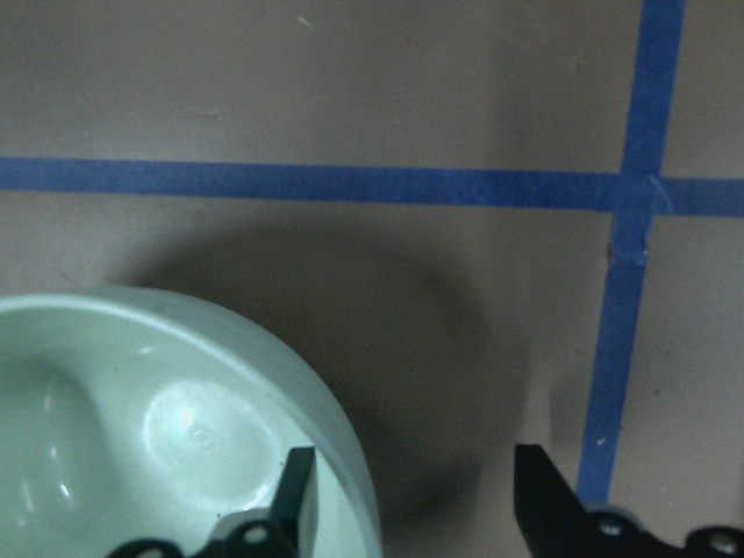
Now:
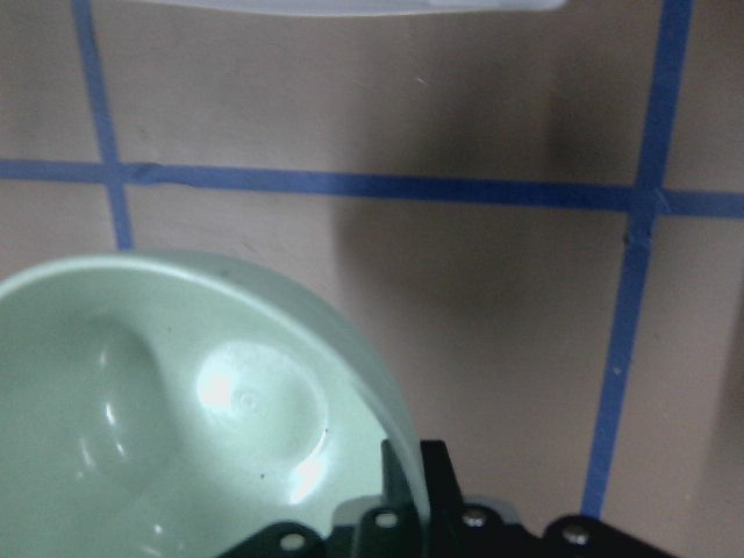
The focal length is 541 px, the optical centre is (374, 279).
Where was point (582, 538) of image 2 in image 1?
on the gripper
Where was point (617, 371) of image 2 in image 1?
[603, 439]
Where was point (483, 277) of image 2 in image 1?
[411, 309]
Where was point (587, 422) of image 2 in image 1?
hidden
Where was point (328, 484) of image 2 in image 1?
out of view
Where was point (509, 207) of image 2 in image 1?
[446, 207]
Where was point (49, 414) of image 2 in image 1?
out of view
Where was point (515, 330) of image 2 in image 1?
[460, 385]
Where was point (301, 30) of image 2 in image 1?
out of view
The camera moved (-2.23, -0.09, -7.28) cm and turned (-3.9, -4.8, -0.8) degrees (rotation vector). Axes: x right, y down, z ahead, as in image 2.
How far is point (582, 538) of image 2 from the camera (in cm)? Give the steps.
Same point in image 1: it moves with the camera, so can't triangulate
Depth by eye: about 10.2 cm
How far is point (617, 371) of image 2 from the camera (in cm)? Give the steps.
Same point in image 1: (603, 439)
Lens distortion: small
With the camera's turn undone = (603, 439) rotated by (3.9, 4.8, 0.8) degrees = (652, 409)
Shift in y = 409 - 371 = 38 px
Pixels from centre = 409 - 279 = 130 px
Depth = (focal length * move down - pixels from centre * move ahead) / shift = (541 * (-0.09) - 130 * (-7.28)) / 38 = (-48.69 - (-946.4)) / 38 = 897.71 / 38 = 23.6 cm
